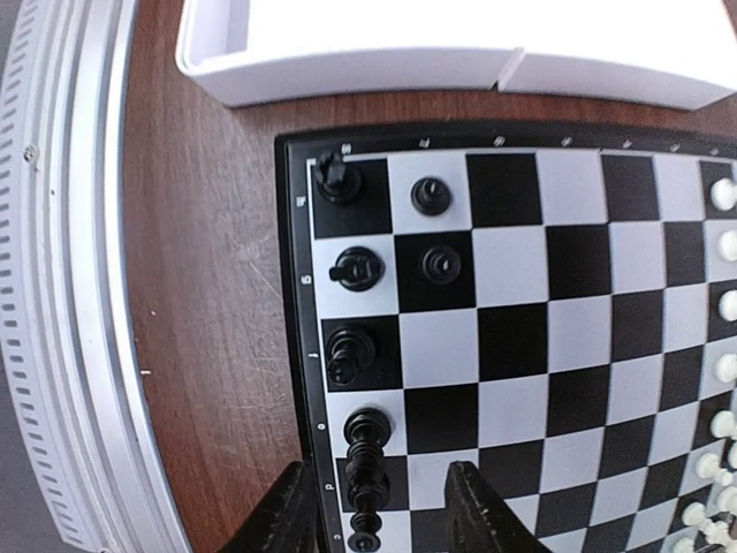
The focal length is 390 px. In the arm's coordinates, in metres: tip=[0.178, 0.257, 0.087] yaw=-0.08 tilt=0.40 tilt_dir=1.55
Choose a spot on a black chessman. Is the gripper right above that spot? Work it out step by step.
Black chessman: at (366, 429)
Going straight down, the gripper lands at: (383, 402)
Error right in the picture ≈ -0.007 m
Error up in the picture ≈ -0.010 m
Picture right, in the arm's axes = (cos(yaw), sin(yaw)) = (cos(-0.08), sin(-0.08)) = (0.997, -0.080)
Picture up, in the arm's axes = (-sin(yaw), cos(yaw)) = (0.080, 0.997)
Move = error right × picture right + error up × picture up = -0.007 × (0.997, -0.080) + (-0.010) × (0.080, 0.997) = (-0.008, -0.009) m
New position = tip + move = (0.178, 0.257) + (-0.008, -0.009) = (0.170, 0.248) m
Distance to move = √((-0.008)² + (-0.009)²) = 0.012 m
Lined up (within 0.02 m)? 0.012 < 0.02, so yes
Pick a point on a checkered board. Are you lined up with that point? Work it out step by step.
Checkered board: at (556, 369)
Going straight down, the gripper lands at: (383, 402)
Error right in the picture ≈ 0.075 m
Error up in the picture ≈ 0.011 m
Picture right, in the arm's axes = (cos(yaw), sin(yaw)) = (cos(-0.08), sin(-0.08)) = (0.997, -0.080)
Picture up, in the arm's axes = (-sin(yaw), cos(yaw)) = (0.080, 0.997)
Move = error right × picture right + error up × picture up = 0.075 × (0.997, -0.080) + 0.011 × (0.080, 0.997) = (0.076, 0.005) m
New position = tip + move = (0.178, 0.257) + (0.076, 0.005) = (0.254, 0.262) m
Distance to move = √(0.076² + 0.005²) = 0.076 m
Lined up (within 0.02 m)? 0.076 ≥ 0.02, so no
